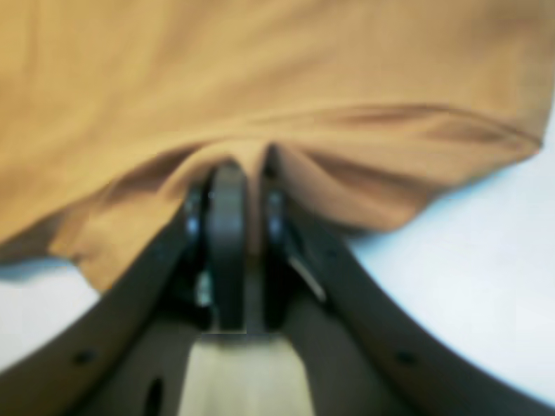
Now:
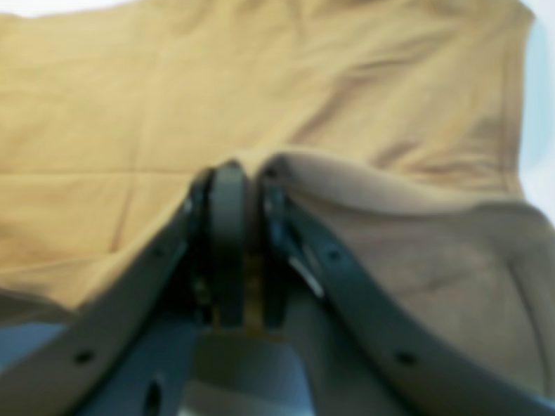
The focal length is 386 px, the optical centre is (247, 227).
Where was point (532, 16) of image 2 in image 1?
out of view
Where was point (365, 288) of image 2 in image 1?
on the gripper
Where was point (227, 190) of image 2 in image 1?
on the gripper
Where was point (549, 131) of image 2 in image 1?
out of view
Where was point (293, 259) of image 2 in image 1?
on the gripper
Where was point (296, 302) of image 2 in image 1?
on the gripper
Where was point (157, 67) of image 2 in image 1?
out of view
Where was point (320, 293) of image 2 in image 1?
on the gripper
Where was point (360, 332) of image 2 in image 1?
on the gripper
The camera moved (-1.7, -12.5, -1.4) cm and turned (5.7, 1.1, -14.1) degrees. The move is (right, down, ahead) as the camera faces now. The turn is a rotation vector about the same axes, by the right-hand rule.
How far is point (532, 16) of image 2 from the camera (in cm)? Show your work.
Match in image 1: out of view, so can't triangulate
Depth by eye ~ 24.3 cm
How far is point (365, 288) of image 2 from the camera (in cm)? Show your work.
Match in image 1: it moves with the camera, so can't triangulate
Depth by eye ~ 7.2 cm
